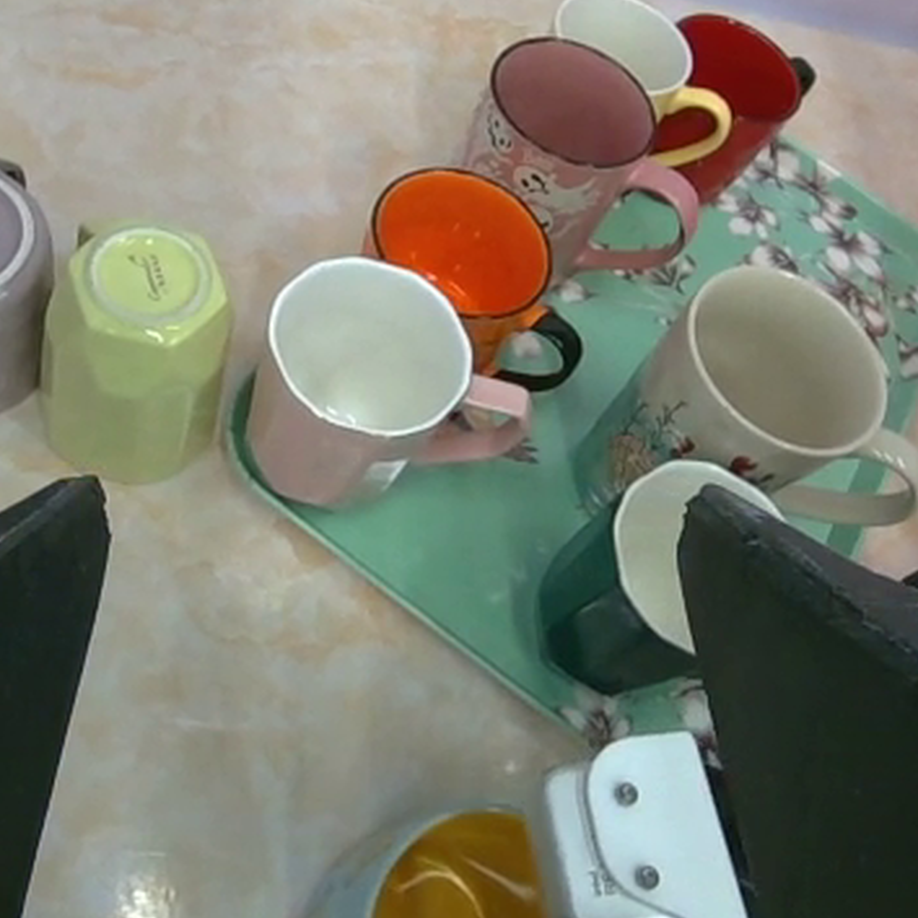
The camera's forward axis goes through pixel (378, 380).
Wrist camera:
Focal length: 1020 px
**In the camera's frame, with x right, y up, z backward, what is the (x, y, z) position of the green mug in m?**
-0.092, 0.012, -0.390

